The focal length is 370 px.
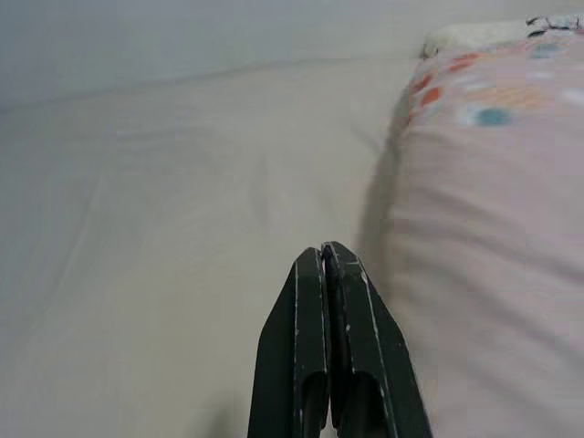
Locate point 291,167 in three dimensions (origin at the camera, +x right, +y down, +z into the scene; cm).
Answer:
(-0.5, -7.0, 50.5)

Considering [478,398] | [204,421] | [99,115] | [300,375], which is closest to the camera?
[300,375]

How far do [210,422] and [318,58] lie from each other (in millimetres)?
794

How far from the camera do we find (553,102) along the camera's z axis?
326mm

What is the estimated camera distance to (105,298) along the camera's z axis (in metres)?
0.37

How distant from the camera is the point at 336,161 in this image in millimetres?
503

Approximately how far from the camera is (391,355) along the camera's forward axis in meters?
0.07

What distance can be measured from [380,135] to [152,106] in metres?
0.50

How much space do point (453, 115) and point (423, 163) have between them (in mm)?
75

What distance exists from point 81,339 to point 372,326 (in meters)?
0.35

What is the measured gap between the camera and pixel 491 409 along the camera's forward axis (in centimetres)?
15.6

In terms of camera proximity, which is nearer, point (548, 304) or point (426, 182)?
point (548, 304)

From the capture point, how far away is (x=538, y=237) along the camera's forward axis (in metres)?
0.21

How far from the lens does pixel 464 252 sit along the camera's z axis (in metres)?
0.23

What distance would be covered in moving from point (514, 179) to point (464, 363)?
0.15m

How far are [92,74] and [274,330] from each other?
3.150 feet

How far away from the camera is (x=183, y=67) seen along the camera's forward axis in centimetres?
84.8

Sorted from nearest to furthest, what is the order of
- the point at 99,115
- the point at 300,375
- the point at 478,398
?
the point at 300,375 → the point at 478,398 → the point at 99,115

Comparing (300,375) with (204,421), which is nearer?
(300,375)

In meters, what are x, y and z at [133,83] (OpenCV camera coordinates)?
(-0.374, -0.314, 0.856)

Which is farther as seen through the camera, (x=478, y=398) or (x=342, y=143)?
(x=342, y=143)

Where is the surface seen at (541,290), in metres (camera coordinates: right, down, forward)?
(0.125, 0.036, 0.189)

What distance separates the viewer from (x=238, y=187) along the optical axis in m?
0.48
